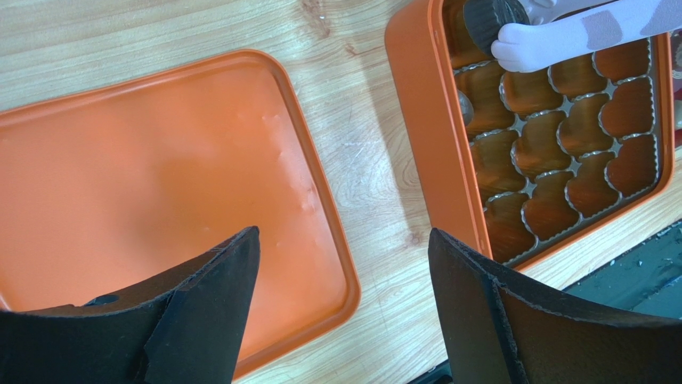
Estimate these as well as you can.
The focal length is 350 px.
> distance from camera to the flat orange lid seen at x=144, y=176? Reply in plain English.
0.194 m from the camera.
> Could you work out the distance between the flat orange lid seen at x=144, y=176 and point x=205, y=268? Reply in plain English.
Around 0.126 m.
> What's the range from the camera to point x=558, y=112? Reply in plain English.
0.231 m from the camera.
> Distance of point x=265, y=343 from camera < 0.4 m? (yes/no)
yes
> Seen from the camera, which is farther off, point x=192, y=343 or point x=408, y=44? Reply in plain English.
point x=408, y=44
> Looking at this photo, is point x=283, y=207 or point x=205, y=268 farther from where the picture was taken? Reply in plain English.
My answer is point x=283, y=207.
